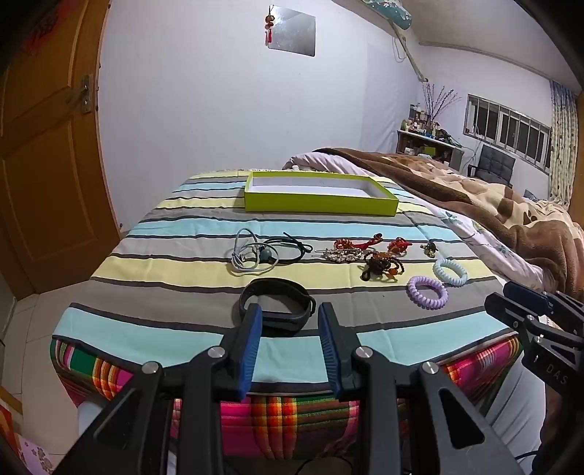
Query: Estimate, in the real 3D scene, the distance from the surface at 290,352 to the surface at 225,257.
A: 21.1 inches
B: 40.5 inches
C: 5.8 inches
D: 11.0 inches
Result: C
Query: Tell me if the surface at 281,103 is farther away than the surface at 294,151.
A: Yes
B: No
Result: B
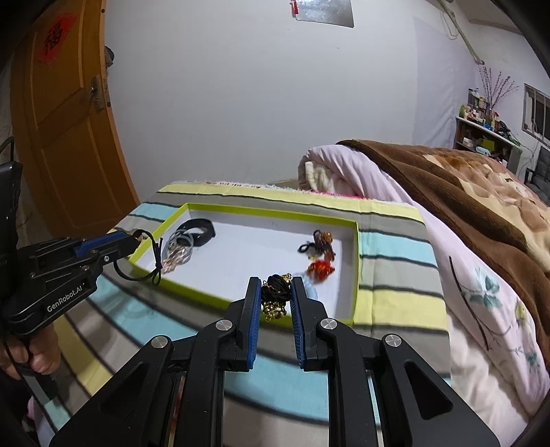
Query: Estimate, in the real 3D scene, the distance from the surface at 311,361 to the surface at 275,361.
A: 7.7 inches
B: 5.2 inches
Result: B
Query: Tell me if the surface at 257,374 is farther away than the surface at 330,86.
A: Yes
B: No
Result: B
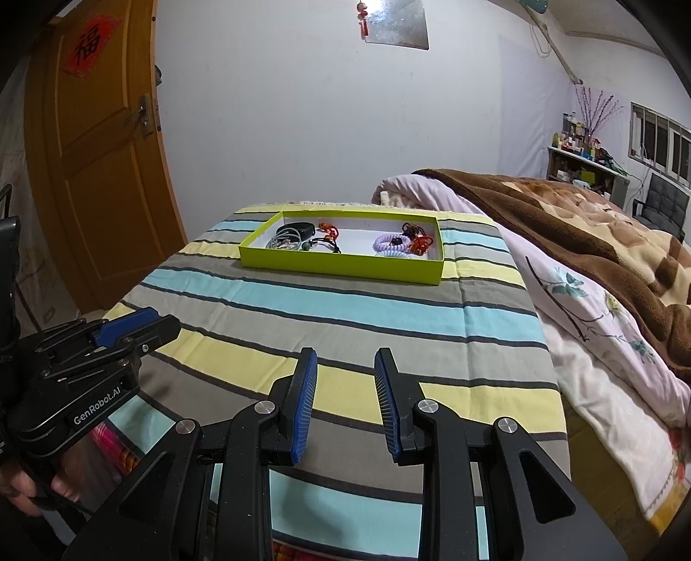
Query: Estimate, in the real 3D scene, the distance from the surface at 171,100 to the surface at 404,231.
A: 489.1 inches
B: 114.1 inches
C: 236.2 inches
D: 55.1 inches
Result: D
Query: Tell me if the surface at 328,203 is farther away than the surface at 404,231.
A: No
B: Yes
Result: B
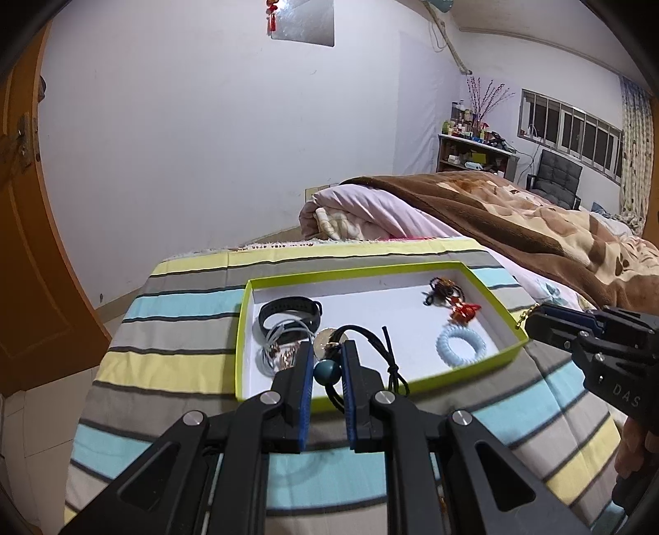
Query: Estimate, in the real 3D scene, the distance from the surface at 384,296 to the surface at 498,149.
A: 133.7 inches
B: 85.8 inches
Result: B
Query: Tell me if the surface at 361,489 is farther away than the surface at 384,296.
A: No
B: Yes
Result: A
